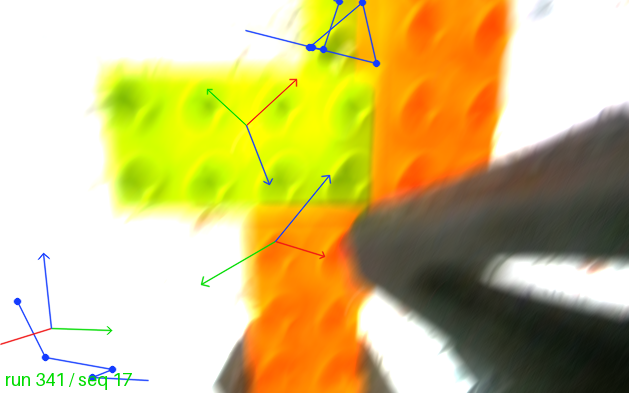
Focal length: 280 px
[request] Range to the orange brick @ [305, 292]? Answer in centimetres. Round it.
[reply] 7
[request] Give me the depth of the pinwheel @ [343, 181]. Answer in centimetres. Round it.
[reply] 7
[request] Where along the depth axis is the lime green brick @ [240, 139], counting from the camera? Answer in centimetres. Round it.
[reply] 6
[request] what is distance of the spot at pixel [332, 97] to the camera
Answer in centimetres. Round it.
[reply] 6
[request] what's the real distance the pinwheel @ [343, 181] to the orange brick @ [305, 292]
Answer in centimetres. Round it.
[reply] 3
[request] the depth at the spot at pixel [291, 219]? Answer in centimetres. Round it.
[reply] 7
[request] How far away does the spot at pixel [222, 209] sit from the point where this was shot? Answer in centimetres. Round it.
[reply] 6
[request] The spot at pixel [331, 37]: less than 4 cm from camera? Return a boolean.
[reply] False
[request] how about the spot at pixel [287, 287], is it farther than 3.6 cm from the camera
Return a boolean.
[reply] True
